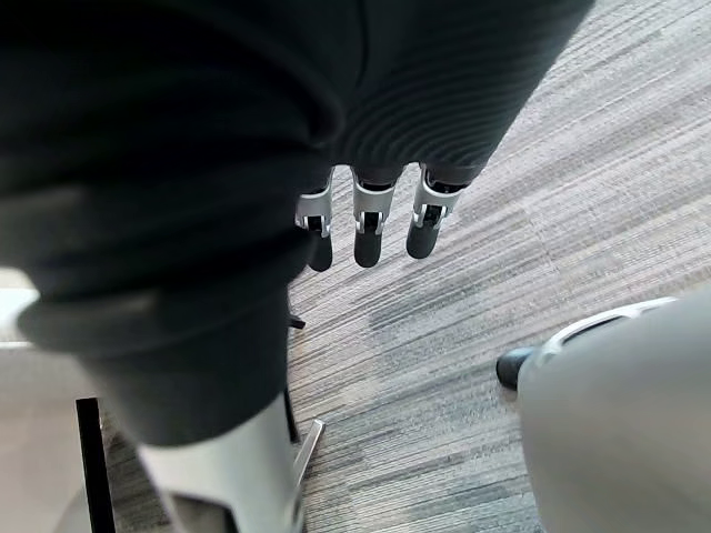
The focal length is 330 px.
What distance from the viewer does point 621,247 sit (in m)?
0.460

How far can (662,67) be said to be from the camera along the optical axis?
0.457 metres

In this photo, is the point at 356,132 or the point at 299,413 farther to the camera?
the point at 299,413

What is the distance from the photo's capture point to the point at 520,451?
0.484 metres

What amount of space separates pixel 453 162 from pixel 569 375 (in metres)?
0.146

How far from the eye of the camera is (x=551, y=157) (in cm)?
50.7

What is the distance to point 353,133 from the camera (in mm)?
73

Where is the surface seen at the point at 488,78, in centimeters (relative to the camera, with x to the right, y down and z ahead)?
(2.7, -3.8, 6.3)

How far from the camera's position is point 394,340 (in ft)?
1.919

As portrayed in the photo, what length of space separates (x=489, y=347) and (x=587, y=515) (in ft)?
1.250

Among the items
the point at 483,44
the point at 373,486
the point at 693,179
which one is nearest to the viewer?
the point at 483,44

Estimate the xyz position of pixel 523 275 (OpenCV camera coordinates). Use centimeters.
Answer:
(27.1, -0.7, 50.7)

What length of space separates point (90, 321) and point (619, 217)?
23.59 inches

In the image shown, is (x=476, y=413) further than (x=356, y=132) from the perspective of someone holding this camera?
Yes

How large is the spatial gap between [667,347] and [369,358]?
0.488 m

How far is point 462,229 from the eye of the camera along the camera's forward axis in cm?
55.4

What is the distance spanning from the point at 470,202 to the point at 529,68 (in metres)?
0.525

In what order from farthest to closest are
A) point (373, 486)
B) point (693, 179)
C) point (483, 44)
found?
point (373, 486) → point (693, 179) → point (483, 44)

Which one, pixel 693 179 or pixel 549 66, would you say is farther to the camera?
pixel 693 179

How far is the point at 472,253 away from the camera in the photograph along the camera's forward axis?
0.543 meters

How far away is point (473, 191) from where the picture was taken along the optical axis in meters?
0.552

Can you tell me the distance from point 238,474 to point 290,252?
4.8 centimetres

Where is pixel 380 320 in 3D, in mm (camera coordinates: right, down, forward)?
(63, 72, 601)
